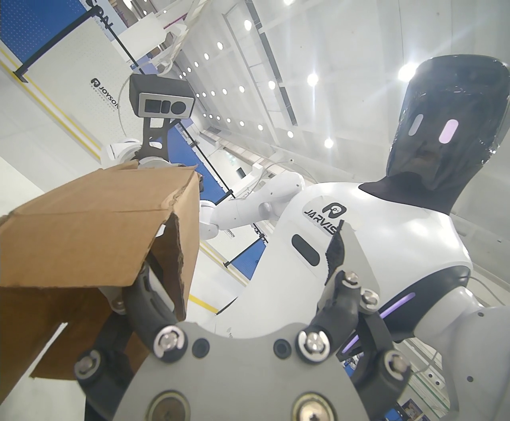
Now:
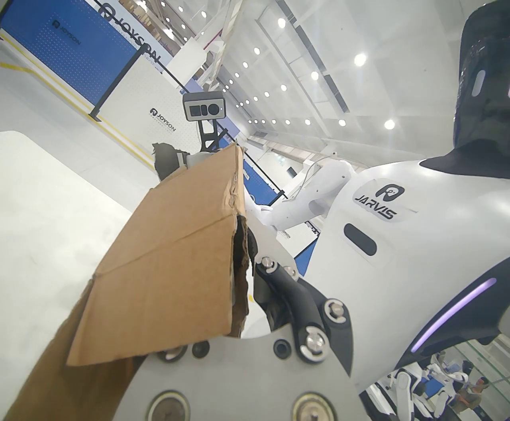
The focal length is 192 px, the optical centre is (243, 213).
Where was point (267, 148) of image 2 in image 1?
[219, 145]
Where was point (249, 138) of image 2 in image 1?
[202, 132]
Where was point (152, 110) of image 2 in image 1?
[94, 80]
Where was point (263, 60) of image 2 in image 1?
[225, 56]
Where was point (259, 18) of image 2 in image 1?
[226, 13]
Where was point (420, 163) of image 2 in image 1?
[359, 186]
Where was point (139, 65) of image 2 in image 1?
[86, 27]
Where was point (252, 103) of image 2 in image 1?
[208, 97]
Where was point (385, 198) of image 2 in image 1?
[330, 215]
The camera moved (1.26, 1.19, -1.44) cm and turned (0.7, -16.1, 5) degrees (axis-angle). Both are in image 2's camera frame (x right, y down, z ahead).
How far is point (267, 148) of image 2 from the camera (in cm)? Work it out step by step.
Match in image 1: (219, 145)
Lens distortion: small
Corrected for the turn = (219, 145) rotated by (-0.7, 16.1, -5) degrees = (267, 148)
Shift in x = 267 - 267 = 0 px, too small to triangulate
Depth: about 718.0 cm
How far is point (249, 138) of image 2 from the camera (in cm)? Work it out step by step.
Match in image 1: (202, 132)
Lens distortion: small
Corrected for the turn = (202, 132) rotated by (-0.7, 16.1, -5) degrees = (250, 138)
Shift in x = 250 - 249 = 1 px, too small to triangulate
Depth: about 725.3 cm
